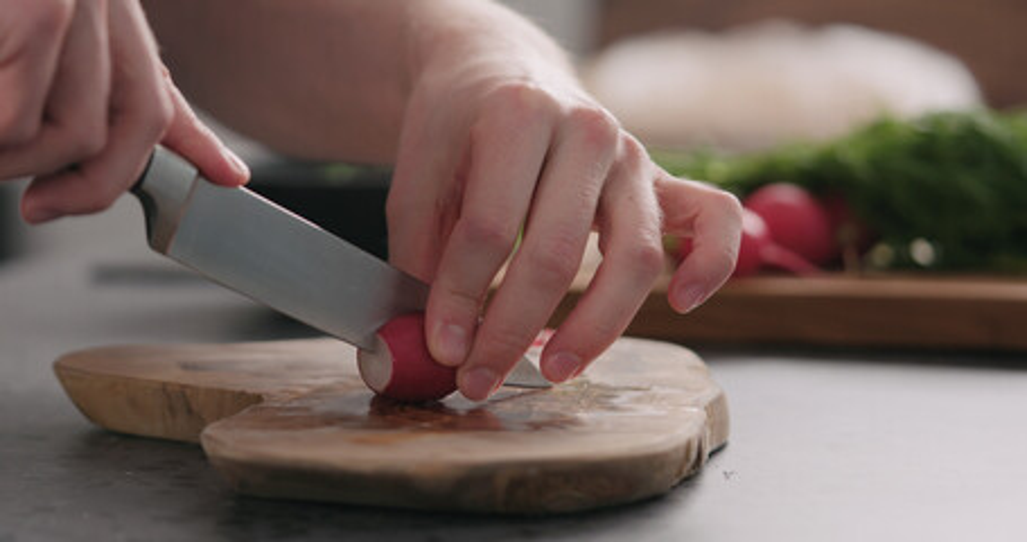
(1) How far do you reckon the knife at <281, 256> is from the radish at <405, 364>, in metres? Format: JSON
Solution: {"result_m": 0.052}
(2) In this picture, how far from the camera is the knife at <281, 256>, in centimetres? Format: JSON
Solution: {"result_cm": 63.7}
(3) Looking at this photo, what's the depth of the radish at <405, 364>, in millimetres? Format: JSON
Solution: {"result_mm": 642}
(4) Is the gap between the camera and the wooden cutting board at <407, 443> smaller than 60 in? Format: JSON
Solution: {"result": true}
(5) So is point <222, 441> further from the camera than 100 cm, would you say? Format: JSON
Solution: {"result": false}
